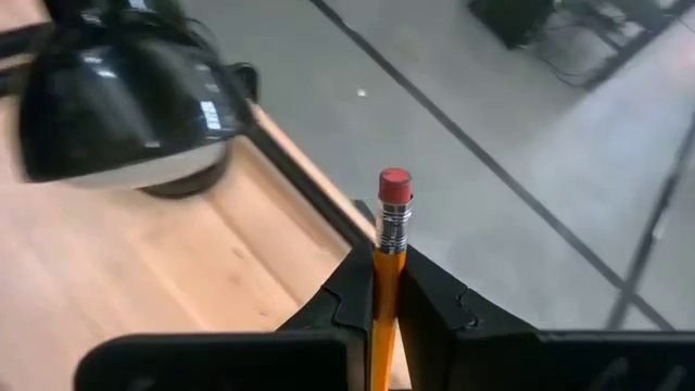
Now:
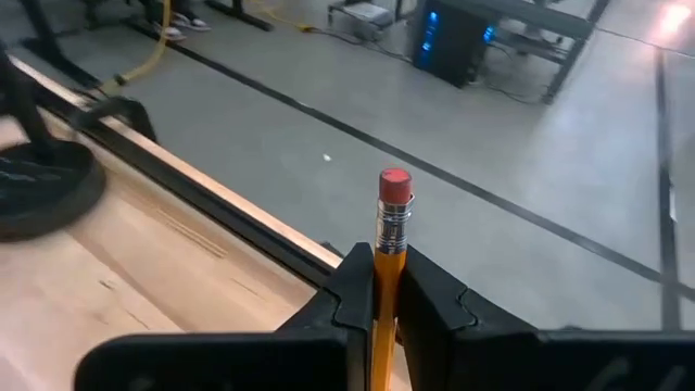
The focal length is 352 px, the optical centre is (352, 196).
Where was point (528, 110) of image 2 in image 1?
[567, 91]
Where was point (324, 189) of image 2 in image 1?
[352, 126]
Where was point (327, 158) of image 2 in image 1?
[362, 93]
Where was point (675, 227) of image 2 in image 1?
[654, 244]
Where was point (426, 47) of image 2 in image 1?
out of view
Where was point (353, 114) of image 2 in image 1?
[396, 51]
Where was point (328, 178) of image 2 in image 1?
[358, 116]
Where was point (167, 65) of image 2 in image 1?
out of view
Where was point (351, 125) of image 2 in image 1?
[391, 63]
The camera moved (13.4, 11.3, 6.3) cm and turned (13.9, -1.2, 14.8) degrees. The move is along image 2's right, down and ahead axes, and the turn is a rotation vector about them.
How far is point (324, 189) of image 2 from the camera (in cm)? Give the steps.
In image 1: (352, 126)
Lens distortion: small
Without the rotation = (352, 126) rotated by (-13.9, 1.2, -14.8) degrees = (353, 213)
Parallax in x = 353 - 324 = 29 px
Pixels from centre = 353 - 352 = 1 px
Depth = (focal length * move right - pixels from centre * move ahead) / parallax = (352 * 13.4 - 1 * 6.3) / 29 = (4716.8 - 6.3) / 29 = 4710.5 / 29 = 162.4 cm
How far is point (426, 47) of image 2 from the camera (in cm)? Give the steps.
In image 1: out of view, so can't triangulate
Estimated depth: about 246.2 cm
